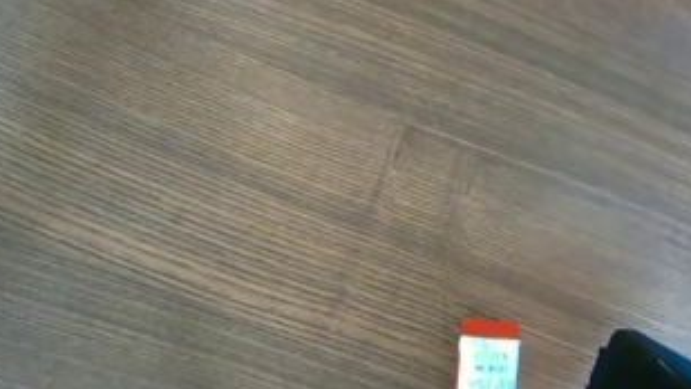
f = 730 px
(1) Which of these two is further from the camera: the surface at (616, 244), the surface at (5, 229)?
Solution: the surface at (616, 244)
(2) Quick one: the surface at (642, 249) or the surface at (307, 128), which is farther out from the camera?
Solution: the surface at (642, 249)
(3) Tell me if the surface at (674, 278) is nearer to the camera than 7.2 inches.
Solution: no
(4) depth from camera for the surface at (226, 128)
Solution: 11.8 inches
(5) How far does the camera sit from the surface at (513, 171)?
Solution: 13.4 inches
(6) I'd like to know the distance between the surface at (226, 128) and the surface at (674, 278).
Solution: 8.7 inches
